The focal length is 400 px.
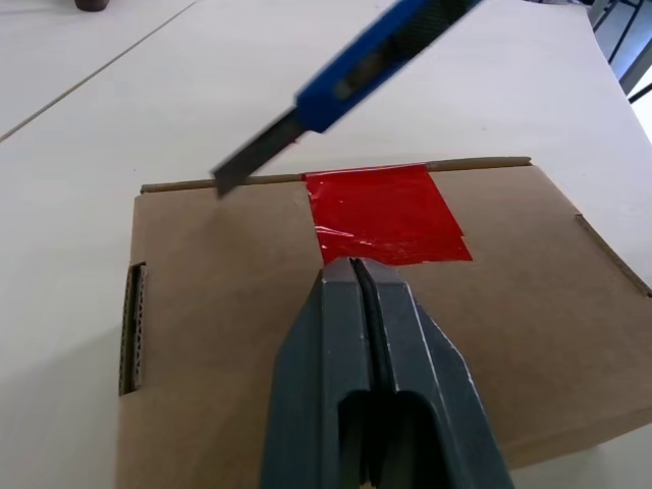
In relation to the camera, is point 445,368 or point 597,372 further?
point 597,372

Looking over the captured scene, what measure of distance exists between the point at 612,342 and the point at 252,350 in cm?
9.2

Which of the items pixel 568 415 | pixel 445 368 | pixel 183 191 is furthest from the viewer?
pixel 183 191

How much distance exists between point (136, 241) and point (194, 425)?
0.058m

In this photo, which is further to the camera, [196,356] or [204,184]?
[204,184]

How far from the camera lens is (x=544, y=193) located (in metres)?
0.147

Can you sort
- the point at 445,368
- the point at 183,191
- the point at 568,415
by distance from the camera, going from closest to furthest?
the point at 445,368 < the point at 568,415 < the point at 183,191

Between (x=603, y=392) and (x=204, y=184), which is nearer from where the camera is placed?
(x=603, y=392)

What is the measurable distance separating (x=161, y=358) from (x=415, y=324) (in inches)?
2.35

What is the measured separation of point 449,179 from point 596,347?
0.235ft

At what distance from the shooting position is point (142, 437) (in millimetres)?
79

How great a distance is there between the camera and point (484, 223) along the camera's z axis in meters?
0.132

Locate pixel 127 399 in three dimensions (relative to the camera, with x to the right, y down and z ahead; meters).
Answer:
(-0.042, 0.033, 0.085)

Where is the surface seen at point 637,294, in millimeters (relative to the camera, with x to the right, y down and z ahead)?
(90, 14, 114)

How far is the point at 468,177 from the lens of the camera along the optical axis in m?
0.149

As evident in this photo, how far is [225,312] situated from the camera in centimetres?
10.1

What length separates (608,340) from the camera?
10.3 cm

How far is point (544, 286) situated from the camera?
0.116m

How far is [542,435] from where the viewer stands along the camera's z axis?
0.085 meters

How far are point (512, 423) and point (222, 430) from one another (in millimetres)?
61

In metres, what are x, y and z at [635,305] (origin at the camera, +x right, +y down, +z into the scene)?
(0.087, 0.017, 0.112)

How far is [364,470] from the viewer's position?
6.5 cm

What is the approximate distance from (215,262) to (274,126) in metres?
0.045
